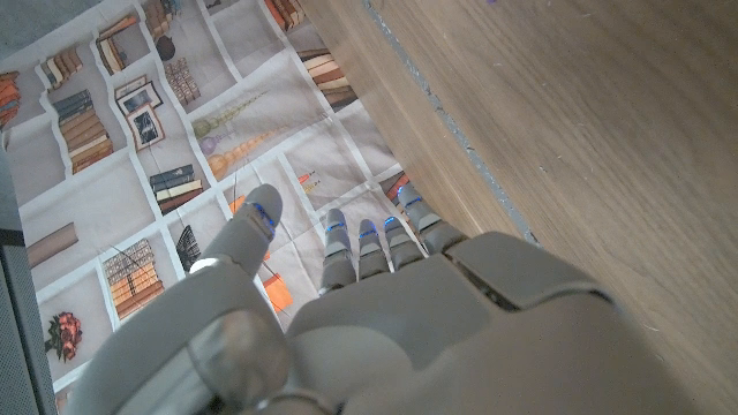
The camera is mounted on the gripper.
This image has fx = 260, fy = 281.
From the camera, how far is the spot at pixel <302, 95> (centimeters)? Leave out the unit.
63.4
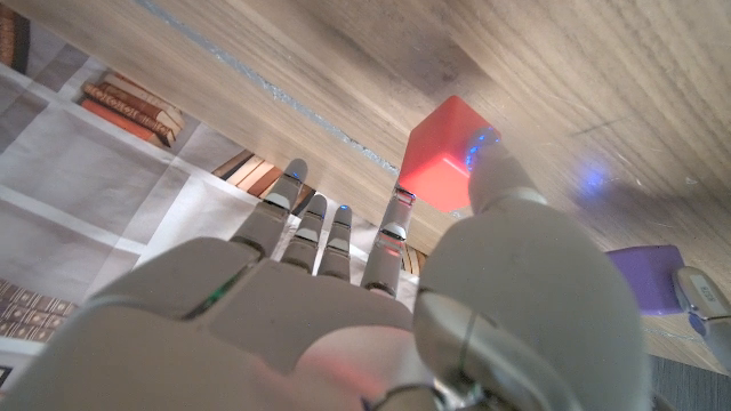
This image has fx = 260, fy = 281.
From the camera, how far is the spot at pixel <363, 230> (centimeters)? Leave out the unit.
58.7
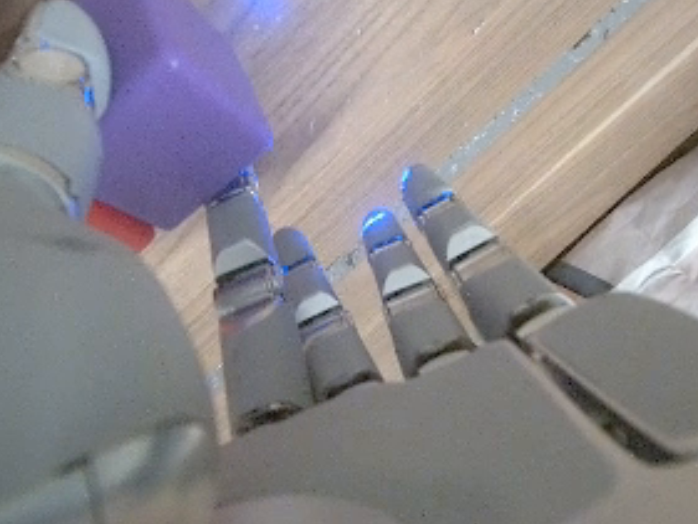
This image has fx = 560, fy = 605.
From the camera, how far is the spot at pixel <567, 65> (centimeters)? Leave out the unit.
30.9
